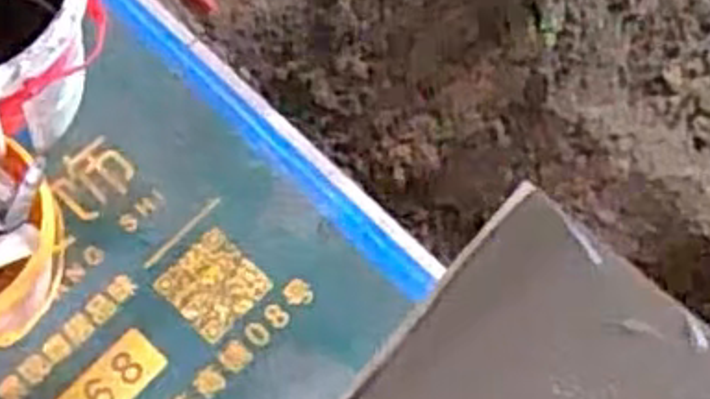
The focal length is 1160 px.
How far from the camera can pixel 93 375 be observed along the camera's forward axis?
57.73 inches

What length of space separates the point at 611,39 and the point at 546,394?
2.165 ft

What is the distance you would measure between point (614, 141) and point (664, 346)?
18.20 inches

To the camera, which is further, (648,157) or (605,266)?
(648,157)

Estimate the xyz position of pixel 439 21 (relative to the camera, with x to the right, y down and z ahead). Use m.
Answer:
(0.118, -0.253, 1.659)

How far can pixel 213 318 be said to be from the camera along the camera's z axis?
151.6 centimetres

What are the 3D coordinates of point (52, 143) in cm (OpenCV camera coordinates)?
(-40.3, -7.4, 151.3)

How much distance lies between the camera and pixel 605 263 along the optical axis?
1.247 meters

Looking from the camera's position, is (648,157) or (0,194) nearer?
(0,194)

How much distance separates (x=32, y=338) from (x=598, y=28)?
0.882m

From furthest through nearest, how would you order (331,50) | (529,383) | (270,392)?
(331,50), (270,392), (529,383)

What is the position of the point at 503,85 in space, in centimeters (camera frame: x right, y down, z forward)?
(20.3, -15.8, 163.9)

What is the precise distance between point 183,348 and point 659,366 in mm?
594

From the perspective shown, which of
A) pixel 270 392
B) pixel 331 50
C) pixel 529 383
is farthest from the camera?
pixel 331 50

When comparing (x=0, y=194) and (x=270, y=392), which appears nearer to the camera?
(x=0, y=194)

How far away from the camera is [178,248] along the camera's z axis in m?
1.535

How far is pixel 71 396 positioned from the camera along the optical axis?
1449mm

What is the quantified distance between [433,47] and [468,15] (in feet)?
0.213

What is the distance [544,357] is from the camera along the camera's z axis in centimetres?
120.8

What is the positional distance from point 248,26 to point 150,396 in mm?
558

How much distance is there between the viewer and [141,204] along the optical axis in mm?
1535

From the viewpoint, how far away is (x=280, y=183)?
5.218 feet

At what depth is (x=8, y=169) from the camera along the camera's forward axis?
127.0cm
